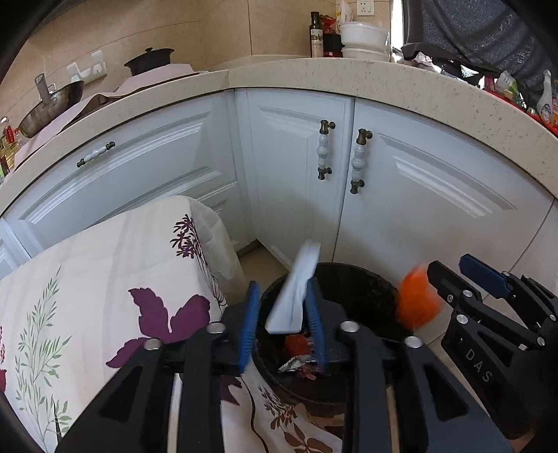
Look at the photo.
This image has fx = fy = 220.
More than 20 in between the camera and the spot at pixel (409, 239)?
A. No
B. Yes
A
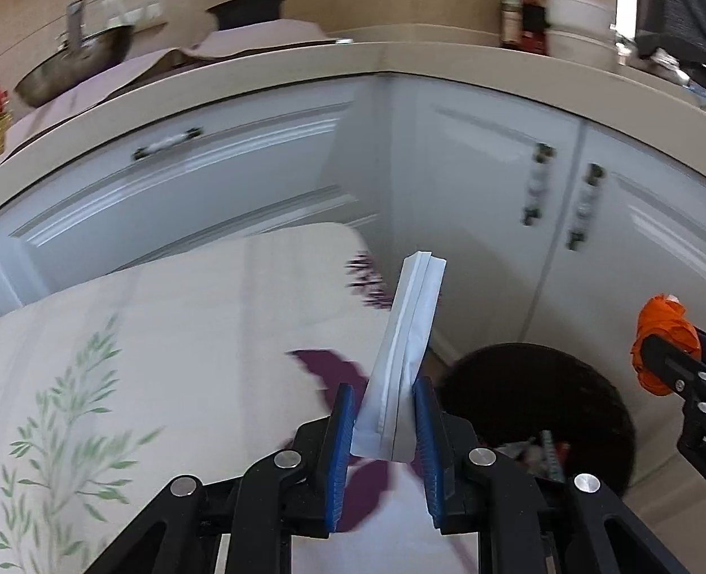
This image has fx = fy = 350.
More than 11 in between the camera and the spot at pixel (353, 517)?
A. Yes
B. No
B
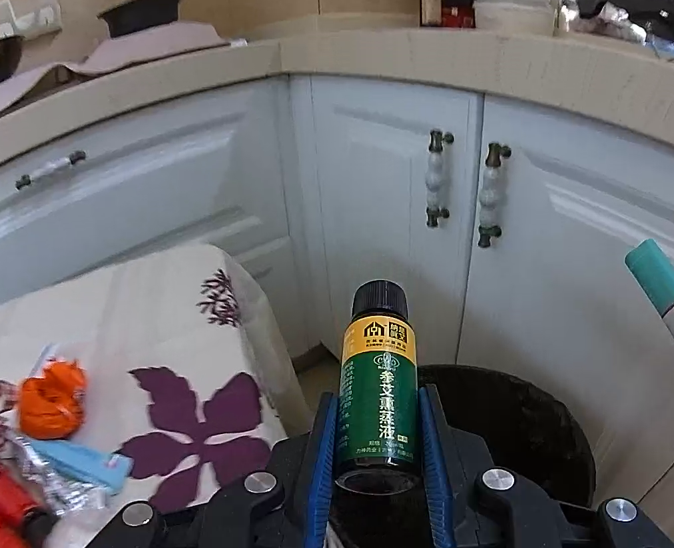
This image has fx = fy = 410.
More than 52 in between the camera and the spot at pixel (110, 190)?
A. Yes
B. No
B
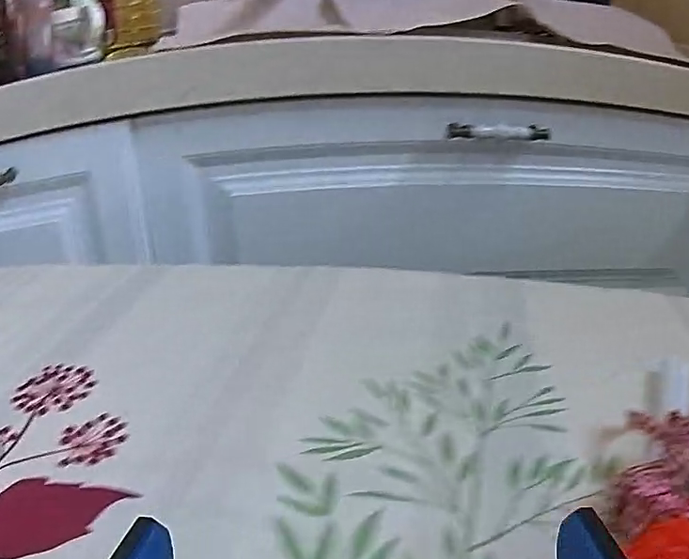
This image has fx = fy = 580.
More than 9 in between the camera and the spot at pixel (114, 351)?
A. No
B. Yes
B
